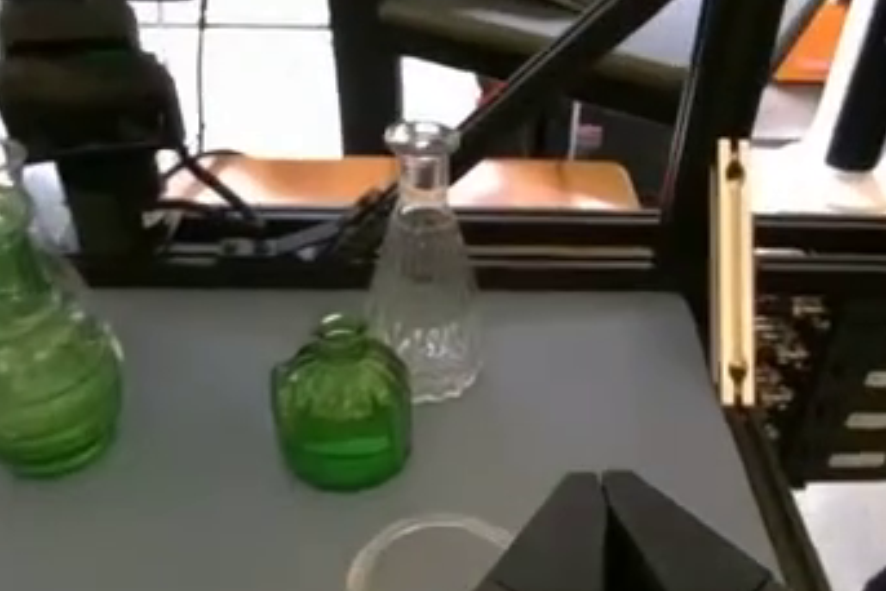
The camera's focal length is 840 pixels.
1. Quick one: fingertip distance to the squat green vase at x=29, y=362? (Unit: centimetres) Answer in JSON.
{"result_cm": 33.9}
